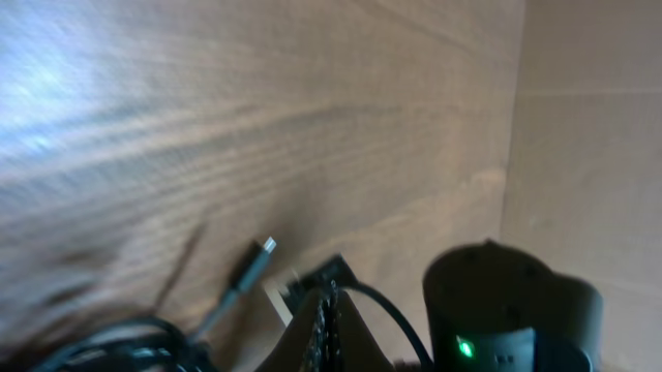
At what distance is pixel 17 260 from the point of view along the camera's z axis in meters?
0.140

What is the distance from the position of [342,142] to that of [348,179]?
0.116 ft

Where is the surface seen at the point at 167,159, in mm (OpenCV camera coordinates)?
(-89, -15, 181)

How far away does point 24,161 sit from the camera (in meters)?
0.137

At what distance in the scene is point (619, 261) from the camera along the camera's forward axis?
651 mm

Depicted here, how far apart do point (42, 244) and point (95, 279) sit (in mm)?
29

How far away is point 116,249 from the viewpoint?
6.62 inches

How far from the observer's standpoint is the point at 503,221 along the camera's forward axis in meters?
0.769

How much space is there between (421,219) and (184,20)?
35.3 centimetres

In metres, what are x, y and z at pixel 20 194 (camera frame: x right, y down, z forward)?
(-0.129, 0.003, 0.137)

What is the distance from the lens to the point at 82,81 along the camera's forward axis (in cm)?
14.8

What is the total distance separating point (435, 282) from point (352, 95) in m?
0.186

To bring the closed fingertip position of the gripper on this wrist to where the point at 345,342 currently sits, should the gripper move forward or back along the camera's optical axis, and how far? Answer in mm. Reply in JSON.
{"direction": "back", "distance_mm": 32}

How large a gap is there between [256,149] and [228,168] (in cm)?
2.4

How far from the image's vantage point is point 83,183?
154 mm

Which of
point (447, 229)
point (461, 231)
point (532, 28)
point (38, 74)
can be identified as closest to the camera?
point (38, 74)

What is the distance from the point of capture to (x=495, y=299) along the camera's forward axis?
0.145 metres

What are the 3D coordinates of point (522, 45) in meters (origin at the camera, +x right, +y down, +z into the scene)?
(0.395, -0.292, 0.689)

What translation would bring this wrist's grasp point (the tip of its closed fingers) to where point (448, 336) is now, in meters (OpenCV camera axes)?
(0.052, 0.031, 0.050)

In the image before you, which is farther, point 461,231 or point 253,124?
point 461,231

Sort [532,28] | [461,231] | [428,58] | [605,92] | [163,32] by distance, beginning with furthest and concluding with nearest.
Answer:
[532,28], [605,92], [461,231], [428,58], [163,32]

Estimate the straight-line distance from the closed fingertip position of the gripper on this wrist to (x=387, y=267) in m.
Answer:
0.306

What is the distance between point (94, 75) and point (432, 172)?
0.380m

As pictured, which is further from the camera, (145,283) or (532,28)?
(532,28)

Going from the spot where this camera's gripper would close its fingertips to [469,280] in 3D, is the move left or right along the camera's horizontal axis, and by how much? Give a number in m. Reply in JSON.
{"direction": "right", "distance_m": 0.066}

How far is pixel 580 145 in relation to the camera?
2.155 ft
